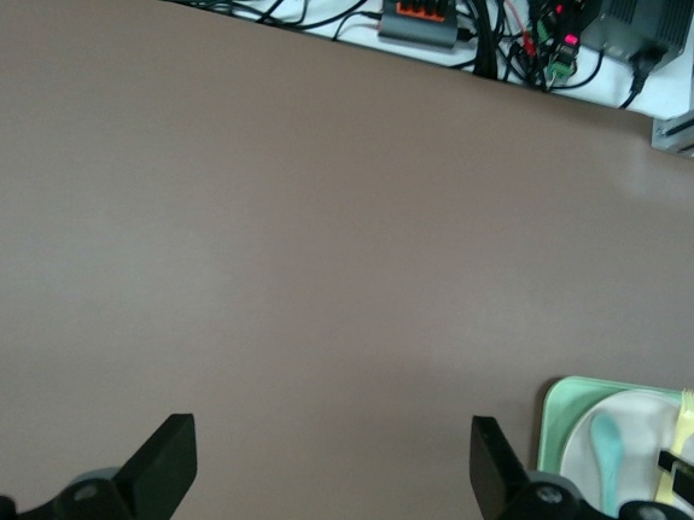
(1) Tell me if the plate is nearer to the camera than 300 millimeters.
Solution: no
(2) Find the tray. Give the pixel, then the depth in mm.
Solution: (559, 421), 521 millimeters
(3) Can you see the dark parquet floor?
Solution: no
